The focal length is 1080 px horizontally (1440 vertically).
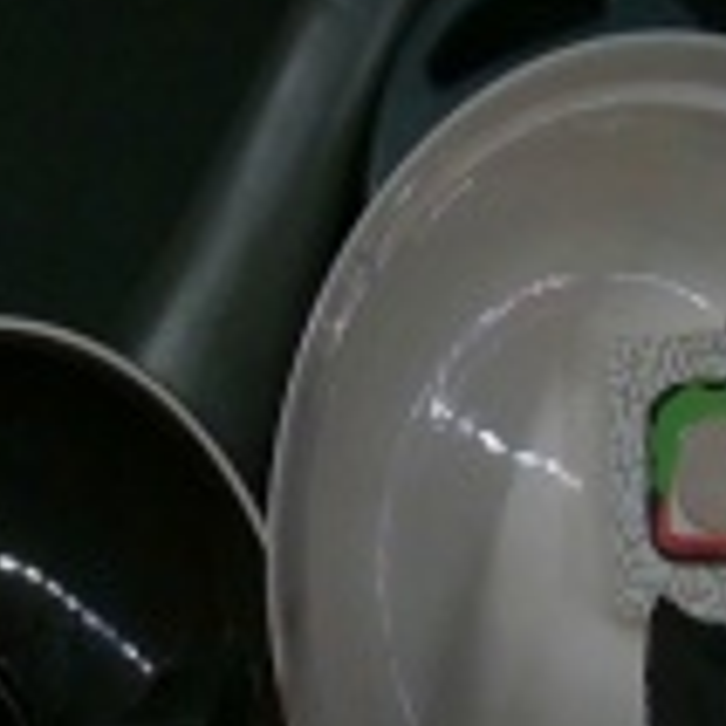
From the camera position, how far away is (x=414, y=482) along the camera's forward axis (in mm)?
204

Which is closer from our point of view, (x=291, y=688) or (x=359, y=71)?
(x=291, y=688)

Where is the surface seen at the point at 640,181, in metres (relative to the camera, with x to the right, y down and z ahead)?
(0.049, -0.024, 0.193)

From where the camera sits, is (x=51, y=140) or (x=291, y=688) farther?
(x=51, y=140)

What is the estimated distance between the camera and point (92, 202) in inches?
8.88

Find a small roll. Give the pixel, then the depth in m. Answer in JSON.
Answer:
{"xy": [722, 469], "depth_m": 0.183}

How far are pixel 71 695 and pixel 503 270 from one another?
9.6cm

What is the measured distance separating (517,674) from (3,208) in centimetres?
12.6

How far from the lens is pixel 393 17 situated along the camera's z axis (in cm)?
21.8

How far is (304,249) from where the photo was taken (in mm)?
213

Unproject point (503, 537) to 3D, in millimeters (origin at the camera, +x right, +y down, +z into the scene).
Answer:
(27, 25, 202)

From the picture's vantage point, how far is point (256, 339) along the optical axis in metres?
0.21

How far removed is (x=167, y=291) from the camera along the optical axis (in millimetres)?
210

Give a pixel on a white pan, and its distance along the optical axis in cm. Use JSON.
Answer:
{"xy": [558, 291], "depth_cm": 20.6}

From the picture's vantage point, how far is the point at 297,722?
0.17m

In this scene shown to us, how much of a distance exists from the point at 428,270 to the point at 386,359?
1.4cm

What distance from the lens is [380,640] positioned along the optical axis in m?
0.20
